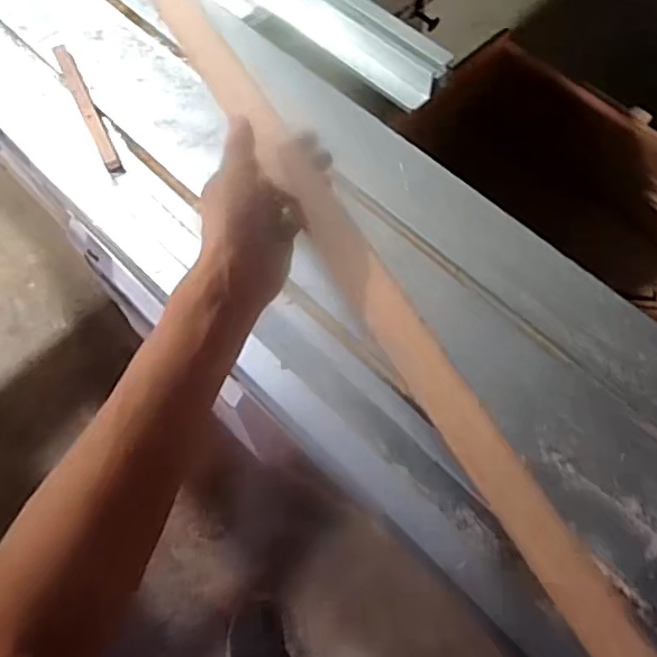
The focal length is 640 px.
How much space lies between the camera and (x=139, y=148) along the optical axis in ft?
2.892

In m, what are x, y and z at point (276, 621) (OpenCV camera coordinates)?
(-0.113, 0.646, 1.509)

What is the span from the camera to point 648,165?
5.053 feet

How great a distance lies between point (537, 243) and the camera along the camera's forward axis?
801mm

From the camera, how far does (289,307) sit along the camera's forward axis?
0.774m

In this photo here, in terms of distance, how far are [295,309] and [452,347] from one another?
0.189 meters

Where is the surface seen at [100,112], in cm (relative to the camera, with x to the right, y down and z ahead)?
(-32.5, -30.9, 90.0)

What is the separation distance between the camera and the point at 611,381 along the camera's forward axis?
74.8cm

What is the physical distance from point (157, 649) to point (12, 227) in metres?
1.189

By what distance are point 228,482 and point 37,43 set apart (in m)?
1.029

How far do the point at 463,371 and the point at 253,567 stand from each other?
1.005 m

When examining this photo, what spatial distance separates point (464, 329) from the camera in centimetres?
73.7

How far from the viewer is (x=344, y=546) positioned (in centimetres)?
153.8

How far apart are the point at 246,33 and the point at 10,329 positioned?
1.107 meters

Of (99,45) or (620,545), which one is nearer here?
(620,545)

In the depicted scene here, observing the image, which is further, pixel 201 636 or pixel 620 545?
pixel 201 636

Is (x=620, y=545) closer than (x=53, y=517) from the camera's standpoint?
No

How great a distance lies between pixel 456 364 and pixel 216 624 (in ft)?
3.461

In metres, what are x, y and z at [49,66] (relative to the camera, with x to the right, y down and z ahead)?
(-0.420, -0.396, 0.945)

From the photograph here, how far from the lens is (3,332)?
1.708 metres

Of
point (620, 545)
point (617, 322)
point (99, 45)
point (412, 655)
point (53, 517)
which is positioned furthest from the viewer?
point (412, 655)

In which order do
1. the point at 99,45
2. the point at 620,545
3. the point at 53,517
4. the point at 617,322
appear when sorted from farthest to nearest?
1. the point at 99,45
2. the point at 617,322
3. the point at 620,545
4. the point at 53,517

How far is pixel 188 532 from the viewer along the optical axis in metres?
1.557
